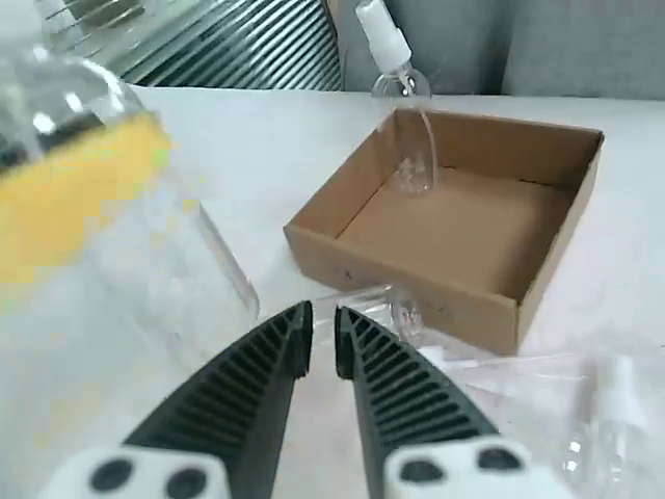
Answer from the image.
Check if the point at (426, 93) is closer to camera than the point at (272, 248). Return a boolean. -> True
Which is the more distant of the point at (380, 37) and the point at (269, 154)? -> point at (269, 154)
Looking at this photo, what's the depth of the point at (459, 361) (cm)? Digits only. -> 27
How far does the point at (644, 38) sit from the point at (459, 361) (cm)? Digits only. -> 29
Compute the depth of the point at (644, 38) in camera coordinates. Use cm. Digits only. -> 35
